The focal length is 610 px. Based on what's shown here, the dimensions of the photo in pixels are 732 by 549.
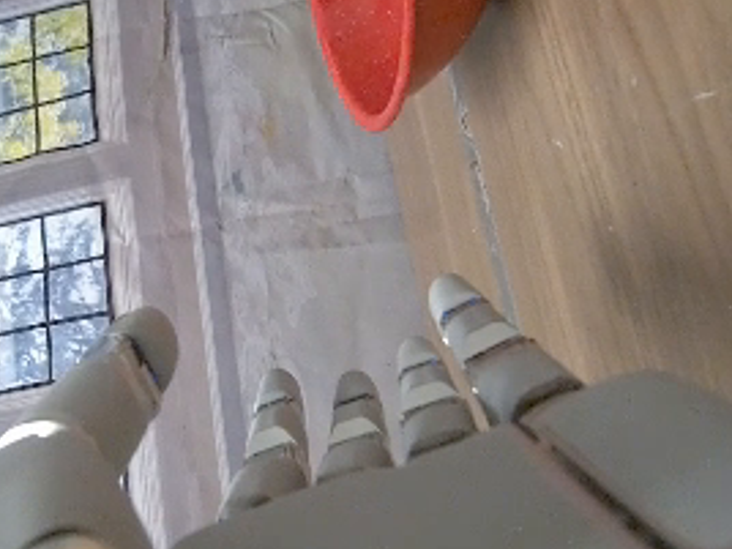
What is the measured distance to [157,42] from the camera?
25.34 inches

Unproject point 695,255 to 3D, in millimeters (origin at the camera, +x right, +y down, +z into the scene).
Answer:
(82, -4, 177)

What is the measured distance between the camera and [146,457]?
0.537 metres

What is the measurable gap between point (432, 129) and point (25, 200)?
432mm

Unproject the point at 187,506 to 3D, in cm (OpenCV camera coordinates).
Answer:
(-16.7, 19.8, 53.0)

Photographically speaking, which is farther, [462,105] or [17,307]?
[17,307]

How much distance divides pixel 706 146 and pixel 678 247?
2.7cm

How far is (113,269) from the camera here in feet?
1.892

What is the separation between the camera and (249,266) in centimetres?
59.0

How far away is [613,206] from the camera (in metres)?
0.213

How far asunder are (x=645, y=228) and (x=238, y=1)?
577mm

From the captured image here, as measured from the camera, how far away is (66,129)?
61.3 cm

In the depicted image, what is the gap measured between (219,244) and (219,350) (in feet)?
0.325

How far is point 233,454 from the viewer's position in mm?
545

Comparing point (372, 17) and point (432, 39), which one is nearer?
point (432, 39)

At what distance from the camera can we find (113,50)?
63.9 centimetres

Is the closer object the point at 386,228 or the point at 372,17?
the point at 372,17

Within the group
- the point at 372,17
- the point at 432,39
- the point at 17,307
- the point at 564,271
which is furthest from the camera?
the point at 17,307

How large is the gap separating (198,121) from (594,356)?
49.1 cm

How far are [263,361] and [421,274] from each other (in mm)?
163

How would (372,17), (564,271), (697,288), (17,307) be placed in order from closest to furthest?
(697,288) → (564,271) → (372,17) → (17,307)

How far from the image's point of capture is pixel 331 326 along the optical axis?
0.585 m

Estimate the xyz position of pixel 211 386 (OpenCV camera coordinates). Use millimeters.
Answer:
(-149, 98, 557)
